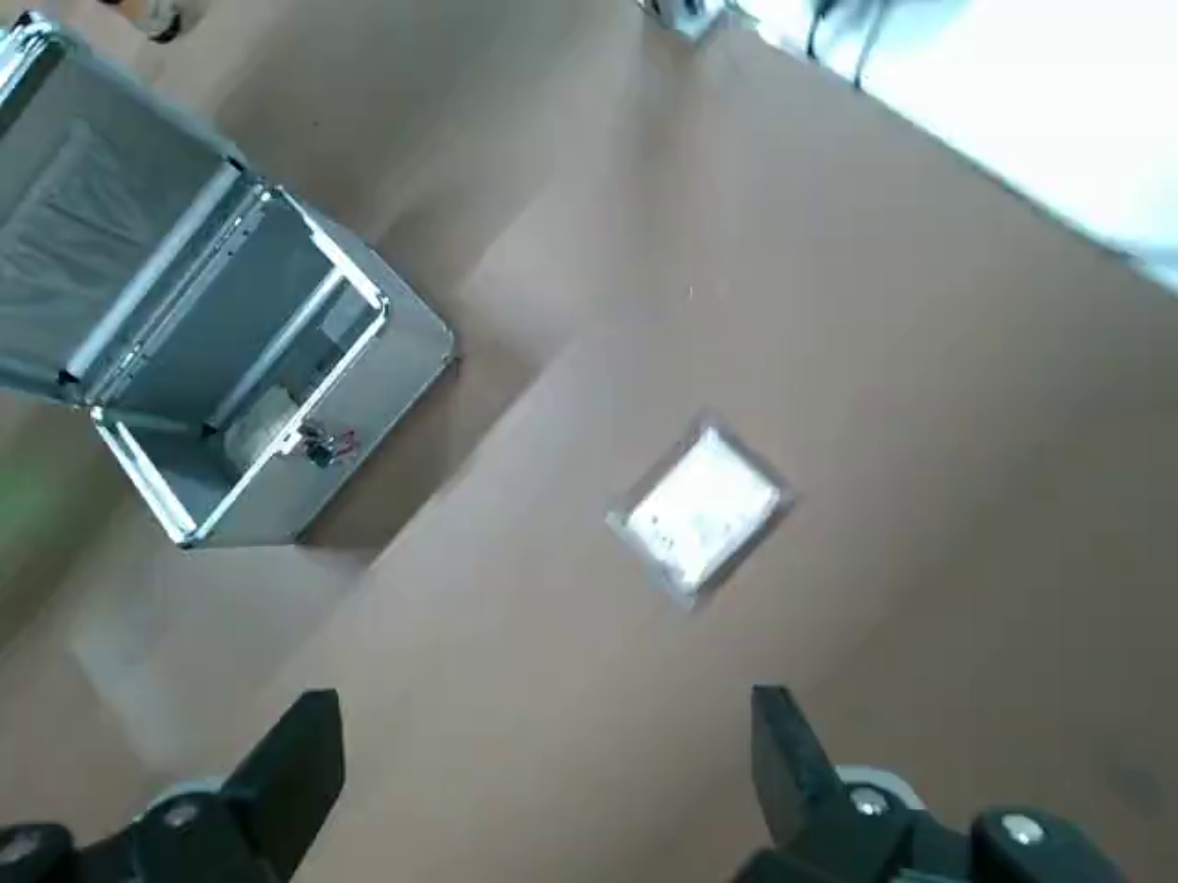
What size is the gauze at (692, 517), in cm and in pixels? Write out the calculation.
True size ≈ 11.3 cm
Edges: (650, 560), (756, 454)
Size in pixels = √((756 - 650)² + (560 - 454)²) = 150 px
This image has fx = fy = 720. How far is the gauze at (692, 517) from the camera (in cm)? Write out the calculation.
Depth = focal length × true size / size in pixels = 720 × 11.3 / 150 = 54.2 cm
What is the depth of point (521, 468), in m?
0.589
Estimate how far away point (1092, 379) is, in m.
0.473
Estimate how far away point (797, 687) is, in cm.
50.9
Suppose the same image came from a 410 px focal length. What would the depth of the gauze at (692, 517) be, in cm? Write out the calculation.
Depth = focal length × true size / size in pixels = 410 × 11.3 / 150 = 30.9 cm
